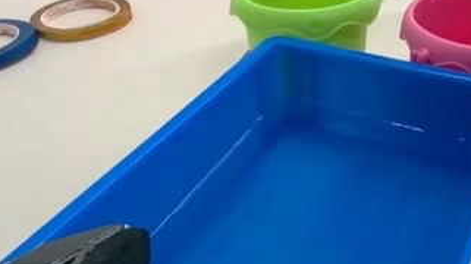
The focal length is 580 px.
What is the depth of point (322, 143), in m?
0.389
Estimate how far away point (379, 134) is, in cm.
37.8
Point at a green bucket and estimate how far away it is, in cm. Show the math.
Pixel: (339, 15)
Opposite edges: (232, 3), (379, 5)
Span in pixels = √((379 − 232)² + (5 − 3)²) = 147 px
Real span ≈ 10.1 cm
Distance = focal length × real span ÷ span in pixels = 580 × 10.1 ÷ 147 = 39.9 cm
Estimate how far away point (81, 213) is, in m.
0.248
